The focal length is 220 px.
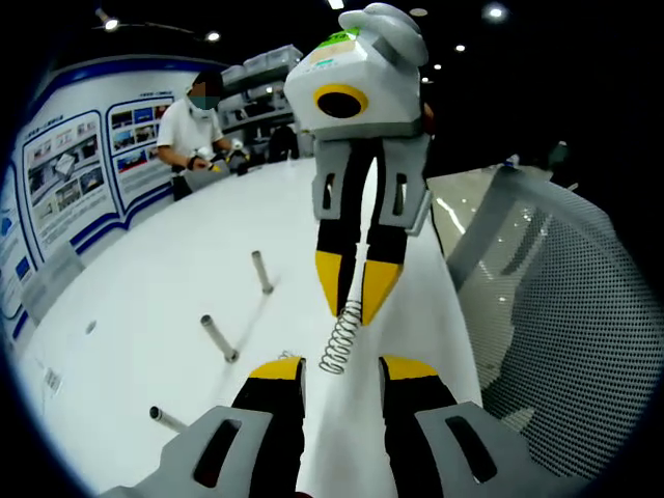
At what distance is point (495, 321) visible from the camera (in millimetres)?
195

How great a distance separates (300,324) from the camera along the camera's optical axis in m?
0.225

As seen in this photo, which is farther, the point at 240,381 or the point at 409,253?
the point at 409,253

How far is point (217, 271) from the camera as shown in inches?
12.83

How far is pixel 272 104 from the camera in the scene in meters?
1.963

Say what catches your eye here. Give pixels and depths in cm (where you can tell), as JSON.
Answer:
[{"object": "person", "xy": [197, 125], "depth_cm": 105.2}, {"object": "mesh chair", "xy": [560, 311]}]

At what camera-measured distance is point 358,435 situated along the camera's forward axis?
12.2 cm

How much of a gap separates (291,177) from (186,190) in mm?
796

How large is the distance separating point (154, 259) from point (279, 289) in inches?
15.19

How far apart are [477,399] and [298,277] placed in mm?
258

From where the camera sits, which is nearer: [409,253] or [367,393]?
[367,393]

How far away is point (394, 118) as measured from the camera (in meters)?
0.100

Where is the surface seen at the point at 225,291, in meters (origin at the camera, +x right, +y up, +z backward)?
(-0.161, -0.051, -0.281)

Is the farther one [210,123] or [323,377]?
[210,123]

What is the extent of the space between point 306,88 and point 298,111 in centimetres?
2.2

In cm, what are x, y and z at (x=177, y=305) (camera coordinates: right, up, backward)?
(-23.8, -7.5, -25.6)

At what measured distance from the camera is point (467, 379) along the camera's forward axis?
146mm

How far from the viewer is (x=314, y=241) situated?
38.1cm
